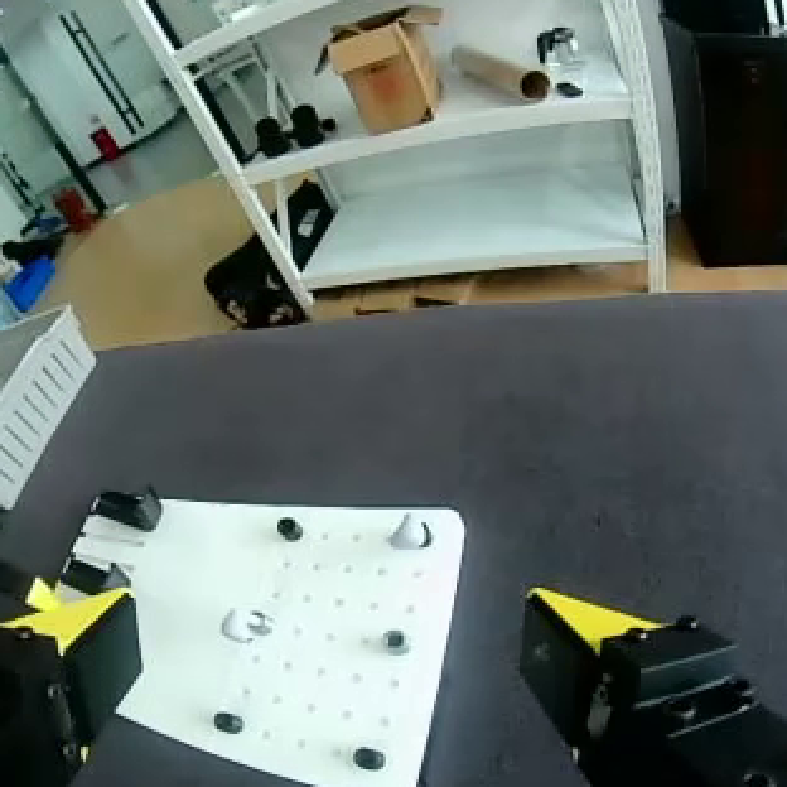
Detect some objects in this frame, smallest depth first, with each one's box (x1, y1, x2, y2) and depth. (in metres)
cardboard box: [315, 5, 444, 134], 1.041 m
brown cardboard tube: [452, 45, 550, 103], 1.053 m
white metal shelf: [245, 61, 631, 184], 1.131 m
white metal shelf: [303, 166, 648, 290], 1.561 m
cardboard box: [414, 272, 479, 308], 1.587 m
cardboard box: [313, 285, 363, 320], 1.751 m
black backpack: [204, 182, 335, 328], 1.819 m

